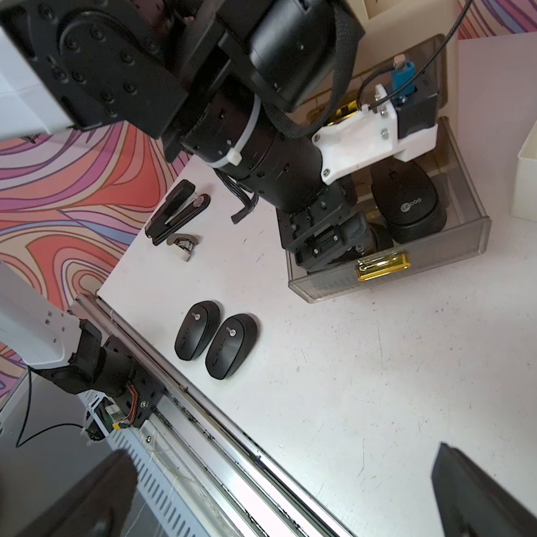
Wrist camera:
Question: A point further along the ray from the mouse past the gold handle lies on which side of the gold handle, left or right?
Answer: Right

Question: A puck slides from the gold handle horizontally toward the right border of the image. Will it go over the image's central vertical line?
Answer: No

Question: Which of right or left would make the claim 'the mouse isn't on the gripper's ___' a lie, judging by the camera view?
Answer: Left

